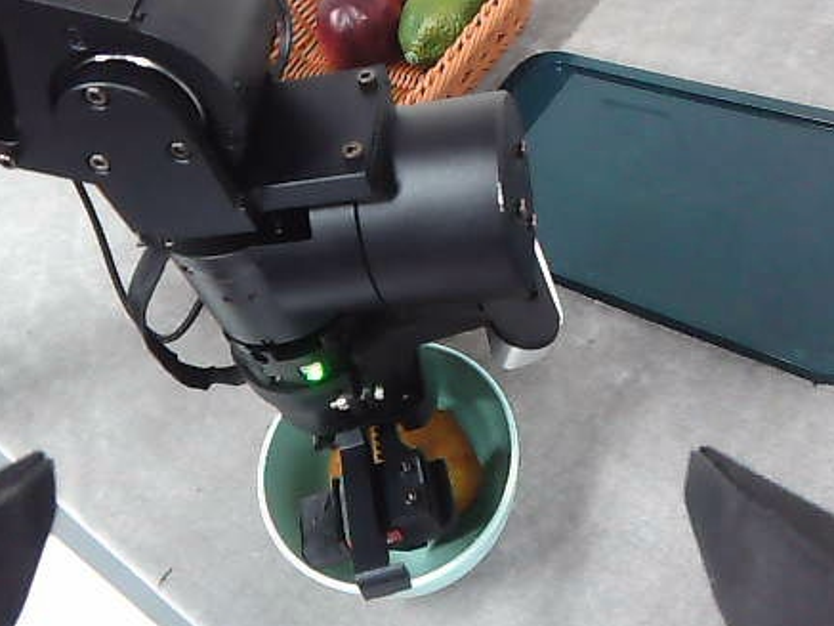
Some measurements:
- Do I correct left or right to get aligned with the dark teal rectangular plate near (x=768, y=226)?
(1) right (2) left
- 1
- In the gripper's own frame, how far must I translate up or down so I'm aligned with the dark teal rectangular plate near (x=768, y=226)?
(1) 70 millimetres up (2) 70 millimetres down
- 2
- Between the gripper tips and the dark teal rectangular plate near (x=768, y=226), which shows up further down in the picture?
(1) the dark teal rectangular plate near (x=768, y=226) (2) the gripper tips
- 2
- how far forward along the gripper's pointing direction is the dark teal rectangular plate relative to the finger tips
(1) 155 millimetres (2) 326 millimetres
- 2
